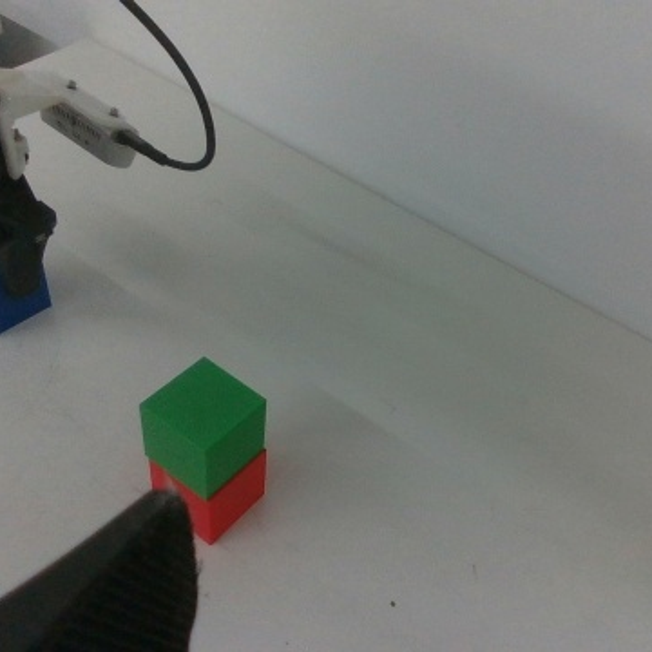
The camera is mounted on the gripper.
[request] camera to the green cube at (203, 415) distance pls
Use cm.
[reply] 46.2cm
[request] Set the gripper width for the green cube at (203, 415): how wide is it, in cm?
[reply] 7.1cm
